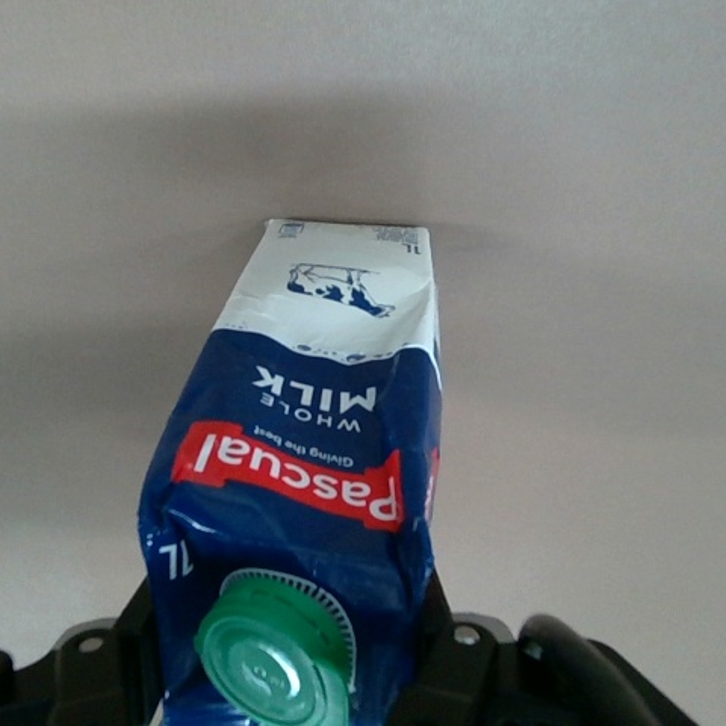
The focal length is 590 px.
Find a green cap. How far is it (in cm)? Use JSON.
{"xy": [269, 643], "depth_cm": 10.9}
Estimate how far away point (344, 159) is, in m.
0.27
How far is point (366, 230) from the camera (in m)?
0.27
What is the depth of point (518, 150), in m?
0.26
